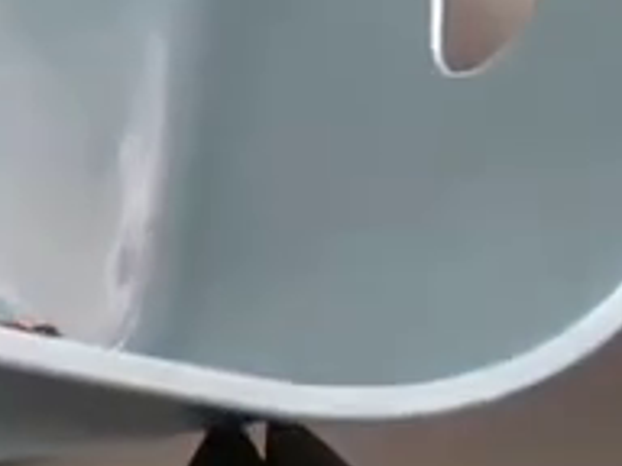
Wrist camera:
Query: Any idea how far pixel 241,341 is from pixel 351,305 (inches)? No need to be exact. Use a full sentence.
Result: Going straight from pixel 241,341 to pixel 351,305 covers 1 in.
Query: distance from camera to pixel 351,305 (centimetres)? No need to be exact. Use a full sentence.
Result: Pixel 351,305 sits 15 cm from the camera.
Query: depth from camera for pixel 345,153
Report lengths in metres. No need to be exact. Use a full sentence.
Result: The range from the camera to pixel 345,153 is 0.18 m.
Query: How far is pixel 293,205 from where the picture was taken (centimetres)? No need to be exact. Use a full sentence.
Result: From where the picture was taken, pixel 293,205 is about 18 cm away.
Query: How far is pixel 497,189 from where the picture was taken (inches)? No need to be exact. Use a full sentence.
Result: Pixel 497,189 lies at roughly 6 in from the camera.
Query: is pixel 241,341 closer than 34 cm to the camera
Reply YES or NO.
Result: YES
